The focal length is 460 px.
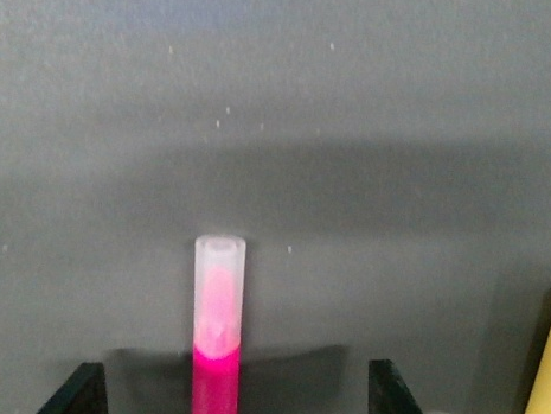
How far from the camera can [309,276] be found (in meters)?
0.154

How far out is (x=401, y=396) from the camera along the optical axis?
0.123m

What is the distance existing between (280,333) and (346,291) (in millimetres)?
28

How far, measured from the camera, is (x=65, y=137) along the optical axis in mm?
135

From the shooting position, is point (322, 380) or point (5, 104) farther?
point (322, 380)

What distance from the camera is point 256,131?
0.139 metres

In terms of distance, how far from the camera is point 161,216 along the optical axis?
14.4 cm

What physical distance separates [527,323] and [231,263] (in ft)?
0.364

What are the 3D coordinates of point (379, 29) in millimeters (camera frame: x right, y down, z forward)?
(30, -51, 134)

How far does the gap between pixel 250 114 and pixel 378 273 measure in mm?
68

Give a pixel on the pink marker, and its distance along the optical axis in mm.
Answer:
(215, 403), 156 mm

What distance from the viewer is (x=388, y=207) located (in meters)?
0.150

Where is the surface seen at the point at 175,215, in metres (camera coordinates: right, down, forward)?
(-0.031, 0.003, 0.144)

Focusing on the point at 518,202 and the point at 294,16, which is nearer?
the point at 294,16

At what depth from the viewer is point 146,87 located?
13.3 centimetres

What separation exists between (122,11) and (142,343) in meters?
0.105

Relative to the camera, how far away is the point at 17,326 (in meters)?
0.150
